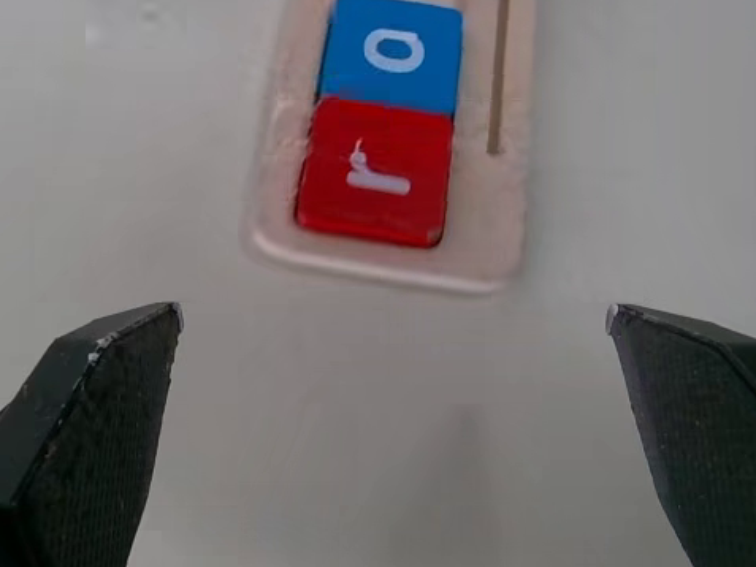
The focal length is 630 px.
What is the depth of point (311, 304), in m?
0.13
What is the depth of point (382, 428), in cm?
12.1
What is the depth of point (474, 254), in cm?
13.6
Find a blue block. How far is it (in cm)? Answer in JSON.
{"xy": [393, 51], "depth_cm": 14.5}
